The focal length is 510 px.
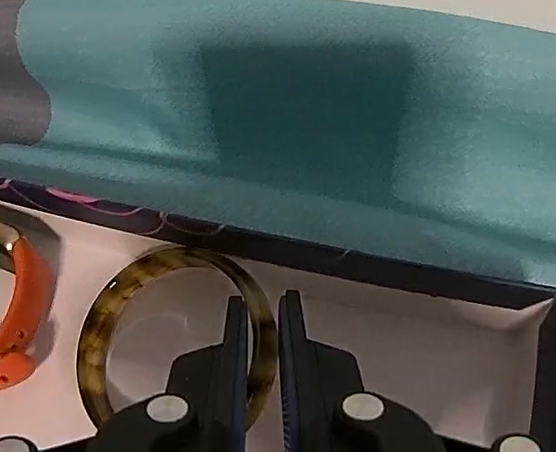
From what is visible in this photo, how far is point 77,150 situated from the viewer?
21.4 centimetres

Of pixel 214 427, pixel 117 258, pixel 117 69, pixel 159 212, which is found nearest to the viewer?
pixel 214 427

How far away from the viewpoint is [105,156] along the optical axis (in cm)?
21.1

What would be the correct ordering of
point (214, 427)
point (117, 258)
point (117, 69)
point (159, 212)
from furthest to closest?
point (117, 69) > point (117, 258) > point (159, 212) > point (214, 427)

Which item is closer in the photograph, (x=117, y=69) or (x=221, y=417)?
(x=221, y=417)

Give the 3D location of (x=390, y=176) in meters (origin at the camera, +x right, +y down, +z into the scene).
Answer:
(0.042, -0.018, 0.187)

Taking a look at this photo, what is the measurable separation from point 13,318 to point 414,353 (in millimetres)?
119

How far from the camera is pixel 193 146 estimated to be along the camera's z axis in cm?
20.6

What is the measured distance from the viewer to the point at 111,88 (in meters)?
0.198

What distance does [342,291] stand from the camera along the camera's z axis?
0.140 metres

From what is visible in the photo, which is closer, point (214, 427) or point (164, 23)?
point (214, 427)

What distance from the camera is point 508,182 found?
17.4 centimetres

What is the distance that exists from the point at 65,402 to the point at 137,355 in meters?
0.029

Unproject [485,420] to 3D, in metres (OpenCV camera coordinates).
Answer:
(0.058, 0.056, 0.127)

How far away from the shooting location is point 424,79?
15.8cm

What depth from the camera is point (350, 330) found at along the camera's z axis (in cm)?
14.4

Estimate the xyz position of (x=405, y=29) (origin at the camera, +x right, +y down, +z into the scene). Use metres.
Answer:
(0.042, -0.064, 0.154)

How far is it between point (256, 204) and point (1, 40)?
0.139 meters

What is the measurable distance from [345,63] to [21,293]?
12.9 cm

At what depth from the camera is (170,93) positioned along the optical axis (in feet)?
0.626

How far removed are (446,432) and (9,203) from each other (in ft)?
0.519

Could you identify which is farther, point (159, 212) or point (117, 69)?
point (117, 69)

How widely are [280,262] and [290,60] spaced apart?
0.074m
